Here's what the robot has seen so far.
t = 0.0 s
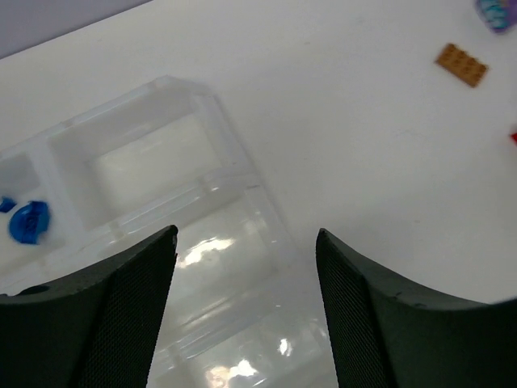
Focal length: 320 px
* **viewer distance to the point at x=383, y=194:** 15.1in
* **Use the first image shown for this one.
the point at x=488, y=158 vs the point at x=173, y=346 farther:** the point at x=488, y=158
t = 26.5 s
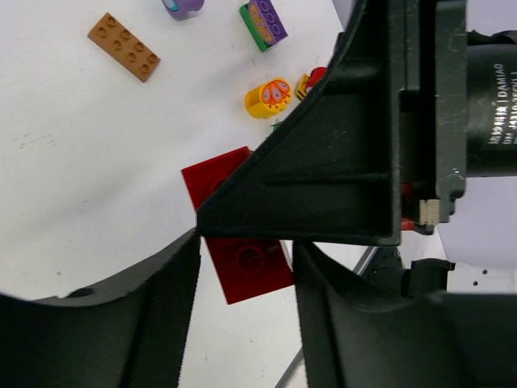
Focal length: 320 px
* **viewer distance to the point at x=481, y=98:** 4.4in
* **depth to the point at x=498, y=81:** 4.4in
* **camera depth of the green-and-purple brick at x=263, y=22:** 16.3in
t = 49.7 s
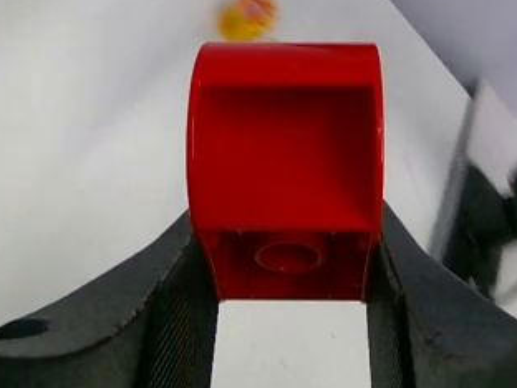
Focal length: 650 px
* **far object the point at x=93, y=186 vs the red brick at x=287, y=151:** the point at x=93, y=186
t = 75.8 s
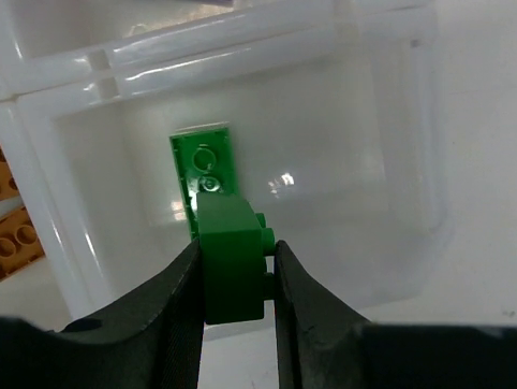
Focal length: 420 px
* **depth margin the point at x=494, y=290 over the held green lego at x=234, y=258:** 5.7in
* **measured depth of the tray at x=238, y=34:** 5.9in
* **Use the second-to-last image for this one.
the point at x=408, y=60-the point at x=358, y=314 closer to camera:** the point at x=358, y=314
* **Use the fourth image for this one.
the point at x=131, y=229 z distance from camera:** 9.0in
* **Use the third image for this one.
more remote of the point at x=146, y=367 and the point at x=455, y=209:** the point at x=455, y=209
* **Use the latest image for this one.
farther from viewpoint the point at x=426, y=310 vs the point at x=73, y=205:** the point at x=426, y=310
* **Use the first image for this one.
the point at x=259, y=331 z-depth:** 13.7in
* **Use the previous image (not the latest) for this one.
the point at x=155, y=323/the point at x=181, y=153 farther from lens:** the point at x=181, y=153
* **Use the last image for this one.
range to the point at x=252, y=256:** 5.3in
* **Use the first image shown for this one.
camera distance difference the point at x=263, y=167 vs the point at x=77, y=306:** 12.3in
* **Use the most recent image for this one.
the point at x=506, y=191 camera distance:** 10.1in
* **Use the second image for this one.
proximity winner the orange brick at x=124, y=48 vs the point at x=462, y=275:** the orange brick at x=124, y=48
